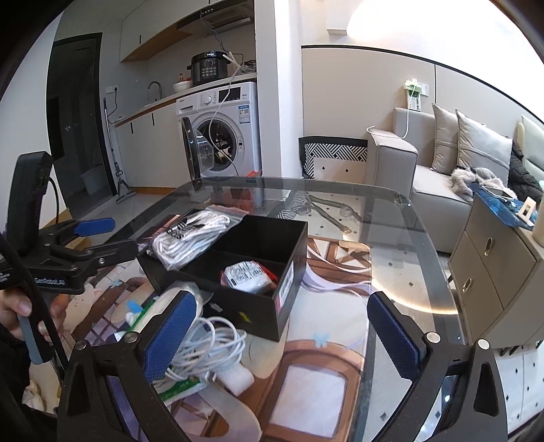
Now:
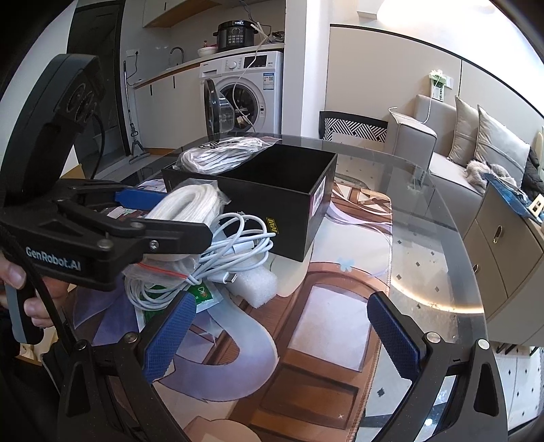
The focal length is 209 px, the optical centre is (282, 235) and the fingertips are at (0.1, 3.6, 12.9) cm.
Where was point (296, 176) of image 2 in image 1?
[269, 246]
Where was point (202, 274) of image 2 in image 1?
[187, 374]
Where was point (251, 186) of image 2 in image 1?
[220, 288]
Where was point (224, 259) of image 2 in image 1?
[203, 363]
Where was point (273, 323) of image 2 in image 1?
[254, 403]
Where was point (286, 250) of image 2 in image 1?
[261, 333]
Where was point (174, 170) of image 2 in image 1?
[148, 255]
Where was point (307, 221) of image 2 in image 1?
[275, 316]
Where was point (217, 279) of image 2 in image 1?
[200, 376]
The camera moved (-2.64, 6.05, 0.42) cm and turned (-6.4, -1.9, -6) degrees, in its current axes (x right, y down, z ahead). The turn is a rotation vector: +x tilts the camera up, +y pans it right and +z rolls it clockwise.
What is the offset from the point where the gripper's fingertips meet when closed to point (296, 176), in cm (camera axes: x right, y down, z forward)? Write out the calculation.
Match in image 1: (269, 246)
Lens distortion: small
Corrected for the turn = (269, 246) rotated by (6.4, 1.9, 6) degrees = (276, 222)
Parallax in y = 222 - 176 = 46 px
Pixels from centre = 222 - 235 = -13 px
Depth = (focal length * move down - pixels from centre * move ahead) / parallax = (209 * 6.05 - (-13) * 0.42) / 46 = (1264.45 - (-5.46)) / 46 = 1269.91 / 46 = 27.6 cm
Right of the camera ≈ 2.0 cm
Down from the camera ≈ -8.0 cm
Offset = (right, down, depth) - fingertips = (2.0, -8.0, 27.6) - (0.1, 3.6, 12.9) = (1.9, -11.6, 14.7) cm
Would closing now pinch that exact spot? no
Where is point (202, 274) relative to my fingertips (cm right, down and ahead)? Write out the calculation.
Match in image 1: (187, 374)
Lens distortion: too large to triangulate
Depth by eye ≈ 13.8 cm
Right of the camera ≈ -5.6 cm
Down from the camera ≈ 2.7 cm
Offset = (right, down, depth) - fingertips = (-5.6, 2.7, 13.8) - (0.1, 3.6, 12.9) = (-5.7, -0.9, 0.9) cm
Would closing now pinch that exact spot? no
